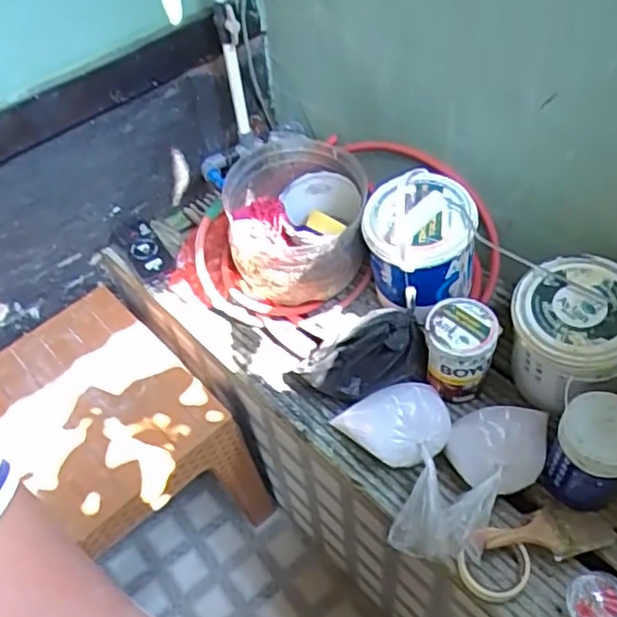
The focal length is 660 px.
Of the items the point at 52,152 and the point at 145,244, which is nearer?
the point at 52,152

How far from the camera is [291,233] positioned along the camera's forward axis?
3.643 feet

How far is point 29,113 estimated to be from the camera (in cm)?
102.8

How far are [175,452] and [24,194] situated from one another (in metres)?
0.509

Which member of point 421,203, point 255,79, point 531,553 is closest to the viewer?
point 531,553

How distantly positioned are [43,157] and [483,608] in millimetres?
970

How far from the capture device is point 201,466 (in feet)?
3.960

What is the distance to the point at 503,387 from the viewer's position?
43.31 inches

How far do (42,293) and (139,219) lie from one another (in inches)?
9.25

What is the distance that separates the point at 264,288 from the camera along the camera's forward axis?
1.171 meters

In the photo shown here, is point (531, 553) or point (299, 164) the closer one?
point (531, 553)

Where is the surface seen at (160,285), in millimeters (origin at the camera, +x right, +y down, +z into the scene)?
(-282, -43, 1249)

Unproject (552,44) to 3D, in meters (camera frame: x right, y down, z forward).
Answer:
(0.292, -0.315, 0.788)

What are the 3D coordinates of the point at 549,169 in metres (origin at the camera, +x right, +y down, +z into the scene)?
(0.388, -0.224, 1.061)

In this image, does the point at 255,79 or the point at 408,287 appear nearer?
the point at 408,287

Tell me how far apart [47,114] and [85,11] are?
0.170m

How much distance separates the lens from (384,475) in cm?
102.1

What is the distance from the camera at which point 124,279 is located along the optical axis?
4.326ft

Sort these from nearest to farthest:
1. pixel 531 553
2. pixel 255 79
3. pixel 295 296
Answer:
pixel 531 553, pixel 295 296, pixel 255 79

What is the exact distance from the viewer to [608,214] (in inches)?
40.99

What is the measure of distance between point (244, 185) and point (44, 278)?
43.4cm

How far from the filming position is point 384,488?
3.327 ft

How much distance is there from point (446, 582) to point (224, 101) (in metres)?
0.910
